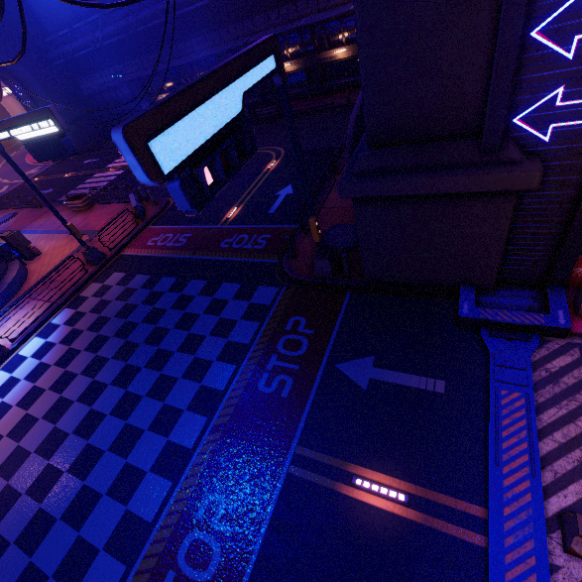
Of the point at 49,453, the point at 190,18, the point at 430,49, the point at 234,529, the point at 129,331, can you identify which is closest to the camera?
the point at 430,49

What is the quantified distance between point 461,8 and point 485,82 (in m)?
1.40

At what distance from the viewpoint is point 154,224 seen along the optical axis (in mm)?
19902

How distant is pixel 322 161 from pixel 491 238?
1364cm

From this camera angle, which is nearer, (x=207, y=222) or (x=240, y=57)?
(x=240, y=57)

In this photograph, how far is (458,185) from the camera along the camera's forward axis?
753 cm

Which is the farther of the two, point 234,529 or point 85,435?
point 85,435

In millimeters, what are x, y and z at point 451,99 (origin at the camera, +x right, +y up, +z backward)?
(3453, 4112, -7012)

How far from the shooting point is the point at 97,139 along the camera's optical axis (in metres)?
41.8

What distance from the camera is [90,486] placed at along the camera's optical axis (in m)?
8.69

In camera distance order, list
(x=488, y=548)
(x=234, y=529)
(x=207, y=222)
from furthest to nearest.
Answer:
(x=207, y=222) → (x=234, y=529) → (x=488, y=548)

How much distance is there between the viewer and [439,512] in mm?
6387

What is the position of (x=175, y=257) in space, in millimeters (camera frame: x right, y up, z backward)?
(-5961, 1716, -16357)

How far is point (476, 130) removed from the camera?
725 centimetres

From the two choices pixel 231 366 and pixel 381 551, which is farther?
pixel 231 366

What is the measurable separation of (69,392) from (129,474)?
4.84 meters

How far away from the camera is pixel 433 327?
9.48 metres

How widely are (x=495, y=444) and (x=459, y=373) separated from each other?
6.06 feet

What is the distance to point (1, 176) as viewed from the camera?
45130 millimetres

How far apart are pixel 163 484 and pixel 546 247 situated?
468 inches

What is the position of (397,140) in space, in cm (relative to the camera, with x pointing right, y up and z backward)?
(261, 371, -799)

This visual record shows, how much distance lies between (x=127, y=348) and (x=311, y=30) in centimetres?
2887

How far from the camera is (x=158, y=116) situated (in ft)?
15.6
